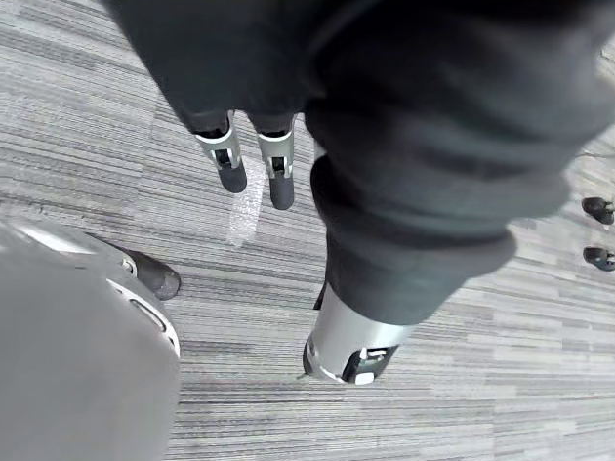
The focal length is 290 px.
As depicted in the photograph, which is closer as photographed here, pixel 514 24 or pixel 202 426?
pixel 514 24

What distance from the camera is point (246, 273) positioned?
21.60 inches

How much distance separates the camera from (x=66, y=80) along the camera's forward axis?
0.481 m

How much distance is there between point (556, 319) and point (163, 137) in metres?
1.102

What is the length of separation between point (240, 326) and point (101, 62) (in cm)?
49.4

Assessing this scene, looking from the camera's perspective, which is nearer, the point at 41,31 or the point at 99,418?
the point at 99,418

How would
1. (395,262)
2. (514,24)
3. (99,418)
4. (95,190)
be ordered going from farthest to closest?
(95,190), (99,418), (395,262), (514,24)

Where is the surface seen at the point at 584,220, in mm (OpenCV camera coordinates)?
(876, -32, 908)

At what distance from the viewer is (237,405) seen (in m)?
0.528

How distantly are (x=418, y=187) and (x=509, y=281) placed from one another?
0.922 m

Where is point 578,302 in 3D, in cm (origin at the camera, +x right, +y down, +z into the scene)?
(82.3, 21.8, 86.3)

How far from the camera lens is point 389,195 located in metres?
0.060

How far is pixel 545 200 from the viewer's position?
6.1 cm

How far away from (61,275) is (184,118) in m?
0.095

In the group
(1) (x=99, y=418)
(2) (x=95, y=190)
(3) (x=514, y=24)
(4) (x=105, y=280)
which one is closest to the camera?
(3) (x=514, y=24)

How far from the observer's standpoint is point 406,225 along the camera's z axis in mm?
62

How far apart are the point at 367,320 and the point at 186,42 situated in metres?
0.080

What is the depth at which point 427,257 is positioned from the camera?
0.063 metres

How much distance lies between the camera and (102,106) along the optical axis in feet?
1.613

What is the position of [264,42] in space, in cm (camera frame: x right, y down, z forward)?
(-0.9, -4.1, 6.7)

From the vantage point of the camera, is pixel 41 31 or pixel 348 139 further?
pixel 41 31

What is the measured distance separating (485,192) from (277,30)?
5.4 centimetres

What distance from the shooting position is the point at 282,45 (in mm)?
65
